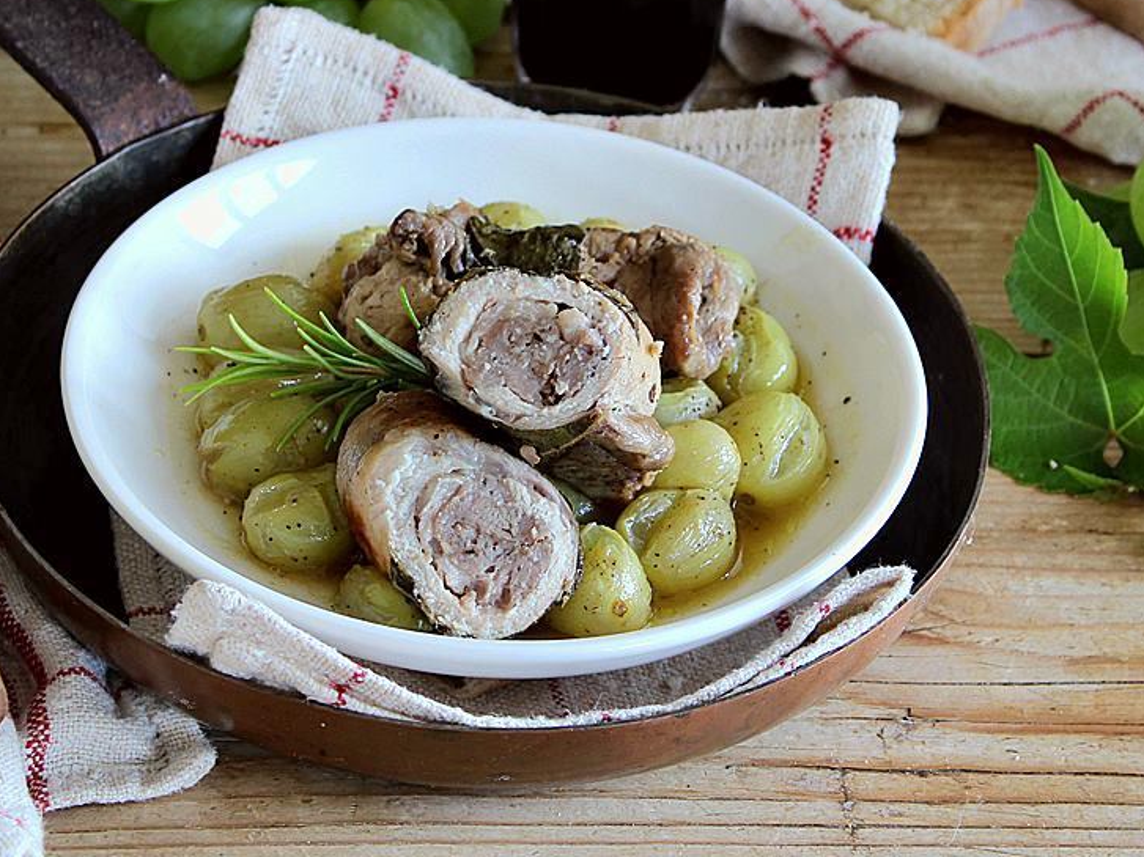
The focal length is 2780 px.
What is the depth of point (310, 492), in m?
0.613
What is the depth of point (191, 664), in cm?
58.4
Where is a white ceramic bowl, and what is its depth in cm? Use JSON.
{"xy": [447, 173], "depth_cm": 70.5}
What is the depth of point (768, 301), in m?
0.683
